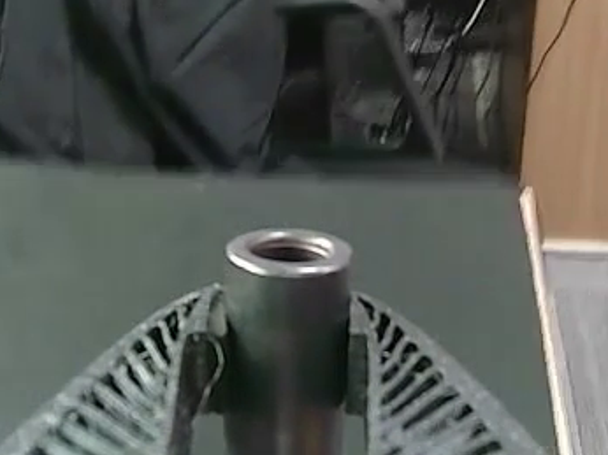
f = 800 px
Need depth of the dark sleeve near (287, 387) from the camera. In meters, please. 0.121 meters.
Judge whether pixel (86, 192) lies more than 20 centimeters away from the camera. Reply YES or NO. YES.
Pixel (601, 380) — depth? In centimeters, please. 98.9 centimeters.
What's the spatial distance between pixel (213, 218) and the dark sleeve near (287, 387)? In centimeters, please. 24.8 centimeters.
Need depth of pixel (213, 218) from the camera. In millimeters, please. 365 millimeters.
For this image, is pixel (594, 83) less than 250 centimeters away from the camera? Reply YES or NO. YES.
